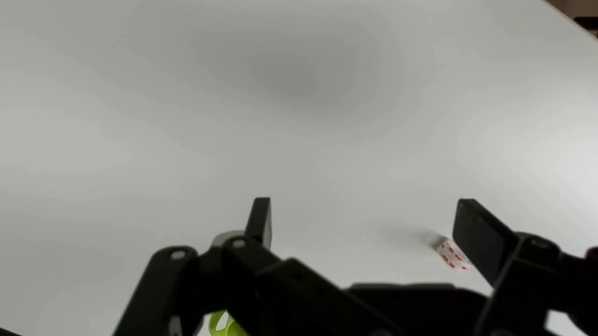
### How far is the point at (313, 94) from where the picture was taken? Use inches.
About 15.1 in

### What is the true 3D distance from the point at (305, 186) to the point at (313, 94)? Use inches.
About 4.6 in

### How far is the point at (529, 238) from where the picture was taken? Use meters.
About 0.119 m

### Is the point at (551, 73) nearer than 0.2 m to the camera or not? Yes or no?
No

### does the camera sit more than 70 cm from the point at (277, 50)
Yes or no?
No

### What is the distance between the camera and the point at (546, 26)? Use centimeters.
About 34.3 cm

